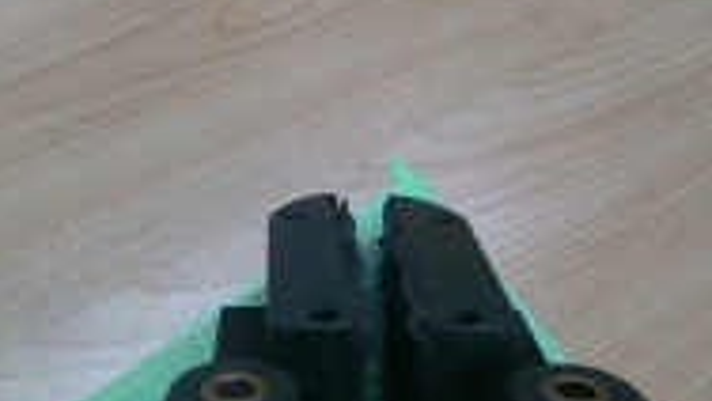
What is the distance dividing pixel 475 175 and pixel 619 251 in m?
0.041

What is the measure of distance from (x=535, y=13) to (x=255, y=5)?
0.083 metres

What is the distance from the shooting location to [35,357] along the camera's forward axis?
0.154 metres

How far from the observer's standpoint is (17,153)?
17.5cm

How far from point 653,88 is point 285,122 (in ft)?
0.364

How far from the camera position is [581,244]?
0.207m

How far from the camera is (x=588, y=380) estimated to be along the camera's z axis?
77mm

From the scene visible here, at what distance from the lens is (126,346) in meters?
0.160

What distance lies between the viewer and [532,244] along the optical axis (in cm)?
20.3

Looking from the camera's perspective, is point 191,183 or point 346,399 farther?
point 191,183

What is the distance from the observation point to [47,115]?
182mm

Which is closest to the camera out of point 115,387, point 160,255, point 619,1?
point 115,387

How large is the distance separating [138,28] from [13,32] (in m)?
0.029

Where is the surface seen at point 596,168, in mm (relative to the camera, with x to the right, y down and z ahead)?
(63, -8, 222)

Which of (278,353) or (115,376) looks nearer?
(278,353)

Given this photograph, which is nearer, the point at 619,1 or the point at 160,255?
the point at 160,255

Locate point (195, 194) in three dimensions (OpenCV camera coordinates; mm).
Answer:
(-36, -1, 182)

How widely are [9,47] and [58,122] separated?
2.3 cm

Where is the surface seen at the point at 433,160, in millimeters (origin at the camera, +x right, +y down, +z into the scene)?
(19, -9, 207)

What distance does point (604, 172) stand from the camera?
0.726 feet

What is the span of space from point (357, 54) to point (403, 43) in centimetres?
1.4

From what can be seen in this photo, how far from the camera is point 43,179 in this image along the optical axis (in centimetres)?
17.4

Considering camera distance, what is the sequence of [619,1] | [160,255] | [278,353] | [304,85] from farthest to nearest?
[619,1] → [304,85] → [160,255] → [278,353]
